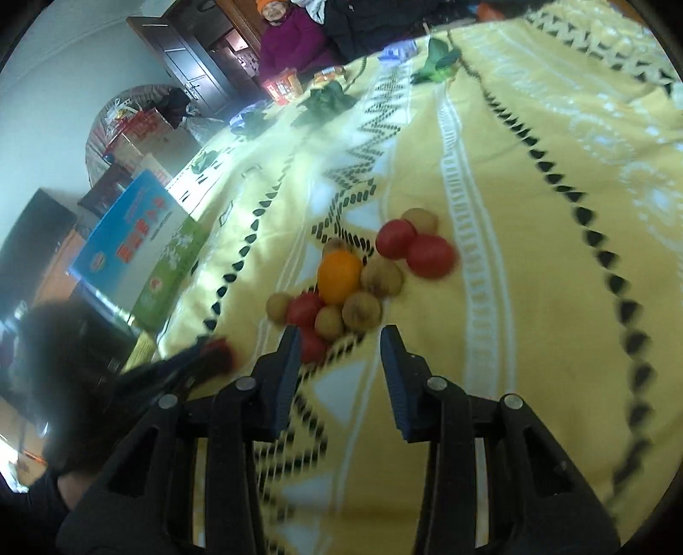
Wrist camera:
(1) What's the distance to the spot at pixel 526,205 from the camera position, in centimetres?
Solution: 13.9 centimetres
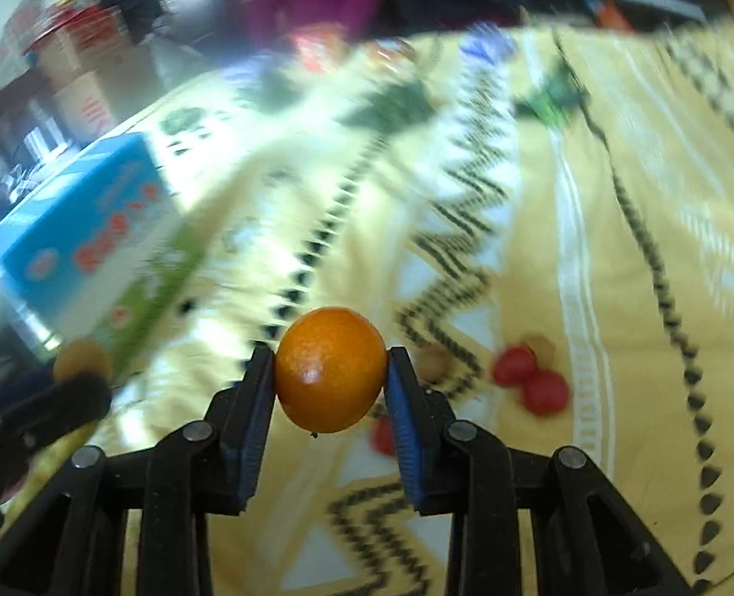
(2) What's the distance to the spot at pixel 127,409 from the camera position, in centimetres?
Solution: 23.1 centimetres
